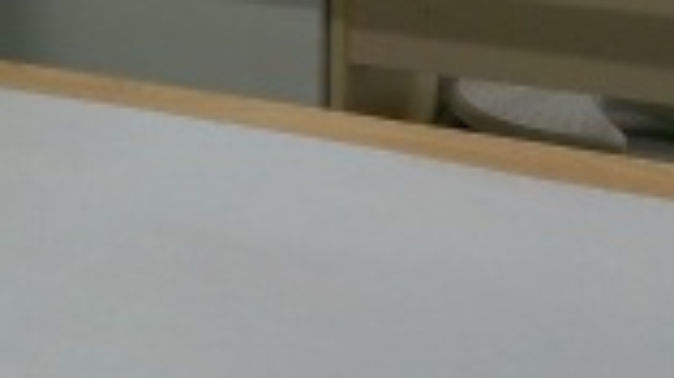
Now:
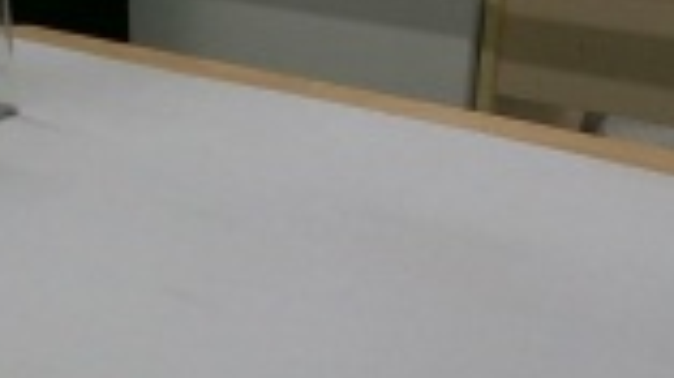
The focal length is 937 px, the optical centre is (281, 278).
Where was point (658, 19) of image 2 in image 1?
out of view
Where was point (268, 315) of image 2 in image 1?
[88, 361]
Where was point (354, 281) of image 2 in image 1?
[176, 313]
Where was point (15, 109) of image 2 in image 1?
out of view
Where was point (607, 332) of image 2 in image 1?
[421, 347]
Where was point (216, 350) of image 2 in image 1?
out of view
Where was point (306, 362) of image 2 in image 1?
out of view
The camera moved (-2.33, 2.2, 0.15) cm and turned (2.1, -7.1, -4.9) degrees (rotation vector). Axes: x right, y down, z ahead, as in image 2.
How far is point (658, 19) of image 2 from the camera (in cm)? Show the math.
Same point in image 1: out of view, so can't triangulate
Estimated depth ≈ 141.1 cm
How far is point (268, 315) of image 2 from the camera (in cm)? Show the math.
Same point in image 1: (88, 361)
Lens distortion: small
With the camera's turn undone = (88, 361) rotated by (-2.1, 7.1, 4.9) degrees = (198, 382)
Parallax in x = 198 − 268 = -70 px
Pixels from centre = 198 − 281 = -83 px
Depth = (focal length × move right − pixels from centre × move ahead) ÷ parallax = (937 × (-2.33) − (-83) × 0.15) ÷ (-70) = (-2183.21 − (-12.45)) ÷ (-70) = -2170.76 ÷ (-70) = 31.0 cm
